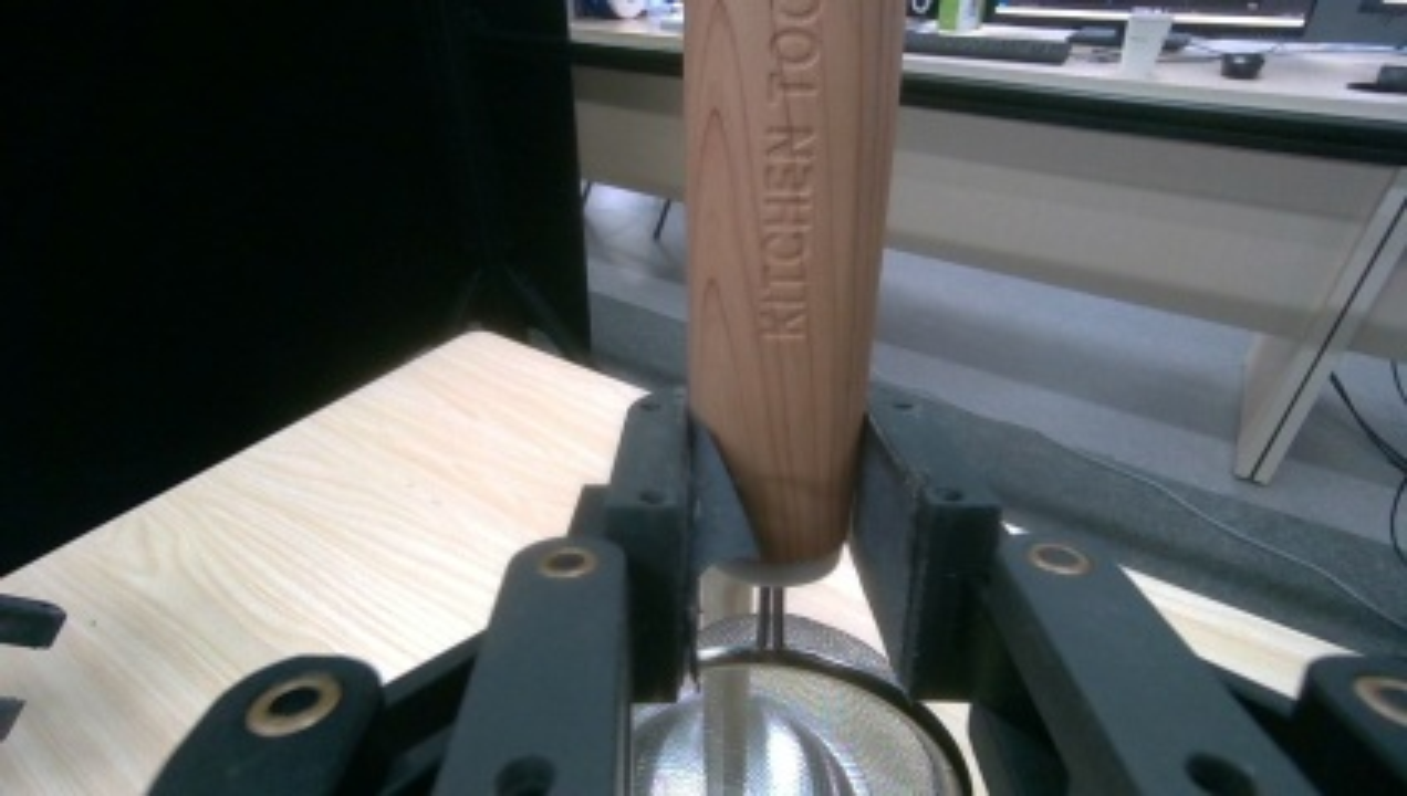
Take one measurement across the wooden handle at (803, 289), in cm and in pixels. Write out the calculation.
Real size ≈ 2.2 cm
Endpoints: (693, 282), (875, 294)
Size in the image = √((875 - 693)² + (294 - 282)²) = 182 px
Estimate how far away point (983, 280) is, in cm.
257.7
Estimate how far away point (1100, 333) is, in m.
2.27
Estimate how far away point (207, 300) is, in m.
1.18
